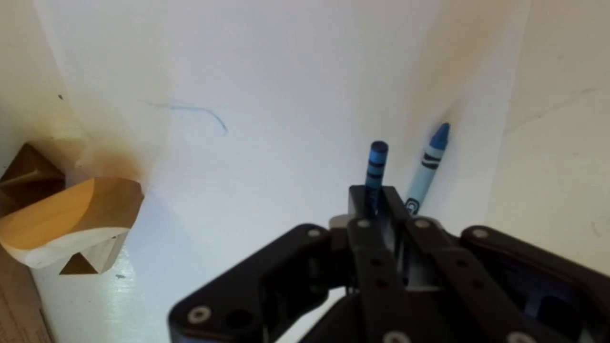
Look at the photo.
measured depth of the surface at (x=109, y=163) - 19.1 cm.
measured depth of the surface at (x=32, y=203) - 18.5 cm.
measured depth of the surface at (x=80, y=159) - 19.1 cm.
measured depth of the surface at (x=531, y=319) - 7.5 cm.
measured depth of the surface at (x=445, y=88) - 16.7 cm.
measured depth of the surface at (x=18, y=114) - 18.0 cm.
